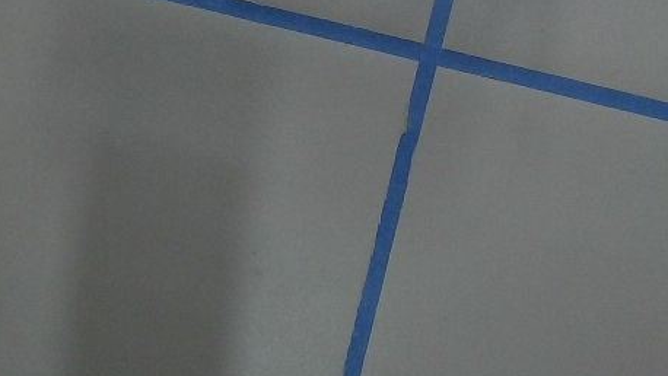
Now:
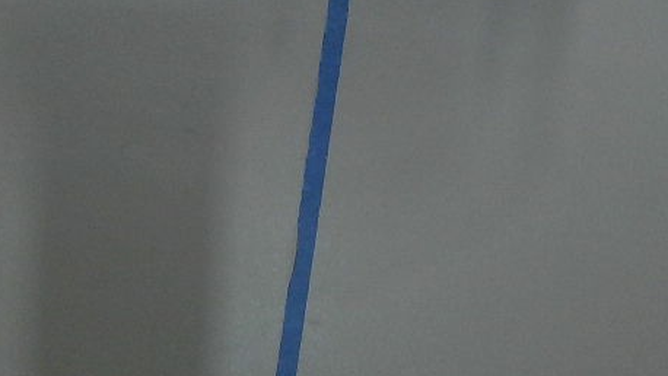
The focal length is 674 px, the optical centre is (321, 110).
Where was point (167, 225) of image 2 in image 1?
[228, 353]
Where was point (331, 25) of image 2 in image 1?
[391, 193]
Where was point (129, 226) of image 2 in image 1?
[194, 351]
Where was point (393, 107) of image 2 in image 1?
[437, 269]
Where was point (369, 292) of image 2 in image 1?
out of view
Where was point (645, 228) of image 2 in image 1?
out of view
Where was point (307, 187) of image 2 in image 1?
[355, 332]
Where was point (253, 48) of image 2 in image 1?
[321, 206]
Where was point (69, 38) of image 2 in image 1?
[164, 181]
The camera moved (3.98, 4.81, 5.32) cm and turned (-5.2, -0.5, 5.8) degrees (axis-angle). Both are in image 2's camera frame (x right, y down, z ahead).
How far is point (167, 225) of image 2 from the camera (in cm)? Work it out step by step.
In image 1: (228, 353)
Lens distortion: small
With the camera's turn undone = (228, 353) rotated by (5.2, 0.5, -5.8) degrees = (258, 293)
Shift in x = 258 - 167 = 91 px
Pixels from centre = 258 - 321 = -63 px
Depth = (focal length * move right - pixels from centre * move ahead) / shift = (674 * 3.98 - (-63) * 5.32) / 91 = (2682.52 - (-335.16)) / 91 = 3017.68 / 91 = 33.2 cm
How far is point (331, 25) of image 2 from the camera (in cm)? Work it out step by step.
In image 1: (391, 193)
Lens distortion: small
With the camera's turn undone = (391, 193) rotated by (5.2, 0.5, -5.8) degrees = (401, 124)
Shift in y = 124 - 25 = 99 px
Pixels from centre = 124 - 110 = 14 px
Depth = (focal length * move down - pixels from centre * move ahead) / shift = (674 * 4.81 - 14 * 5.32) / 99 = (3241.94 - 74.48) / 99 = 3167.46 / 99 = 32.0 cm
